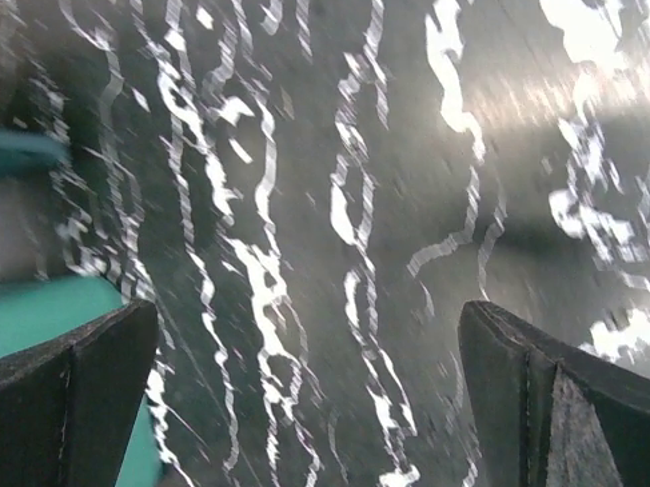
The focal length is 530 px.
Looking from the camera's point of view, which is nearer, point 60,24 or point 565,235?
point 565,235

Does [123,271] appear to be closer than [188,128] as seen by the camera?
No

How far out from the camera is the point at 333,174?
0.250 meters

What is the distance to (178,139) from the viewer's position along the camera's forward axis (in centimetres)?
28.5

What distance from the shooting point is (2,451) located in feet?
0.250

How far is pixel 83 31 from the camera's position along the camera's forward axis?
11.75 inches

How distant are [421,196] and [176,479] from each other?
245 mm

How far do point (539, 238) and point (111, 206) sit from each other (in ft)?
0.784

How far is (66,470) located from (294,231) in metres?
0.179

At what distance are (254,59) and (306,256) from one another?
3.93 inches

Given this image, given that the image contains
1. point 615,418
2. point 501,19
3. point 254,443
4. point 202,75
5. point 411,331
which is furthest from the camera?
point 254,443

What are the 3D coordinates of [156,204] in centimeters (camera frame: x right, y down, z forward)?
(-9.5, -2.2, 30.0)

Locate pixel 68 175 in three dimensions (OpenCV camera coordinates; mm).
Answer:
(-158, -42, 325)

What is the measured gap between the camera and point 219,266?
0.290 meters

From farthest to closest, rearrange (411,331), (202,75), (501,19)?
(202,75), (411,331), (501,19)

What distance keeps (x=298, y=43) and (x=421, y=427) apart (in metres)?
0.193

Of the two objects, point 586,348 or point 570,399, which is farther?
point 586,348

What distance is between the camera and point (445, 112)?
223mm

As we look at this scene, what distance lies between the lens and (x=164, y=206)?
298 millimetres

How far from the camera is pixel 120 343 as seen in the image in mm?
120

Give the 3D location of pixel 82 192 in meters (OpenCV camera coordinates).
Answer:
(-0.149, -0.031, 0.323)

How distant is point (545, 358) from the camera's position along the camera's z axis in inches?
3.75

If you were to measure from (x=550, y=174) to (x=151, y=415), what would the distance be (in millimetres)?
275
